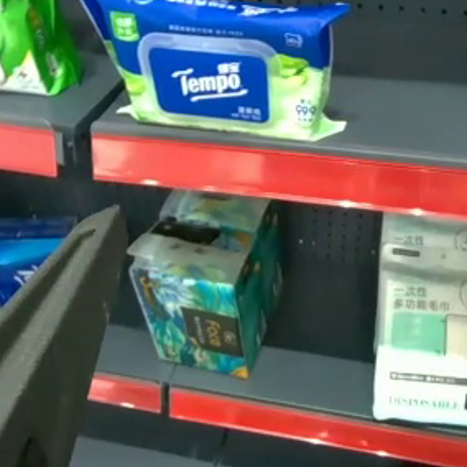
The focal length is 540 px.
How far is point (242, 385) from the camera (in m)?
0.704
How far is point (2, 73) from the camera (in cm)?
47.6
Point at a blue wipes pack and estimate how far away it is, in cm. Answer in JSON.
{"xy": [222, 61], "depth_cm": 40.1}
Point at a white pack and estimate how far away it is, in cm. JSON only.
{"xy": [446, 318], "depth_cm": 68.5}
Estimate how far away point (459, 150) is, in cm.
42.5
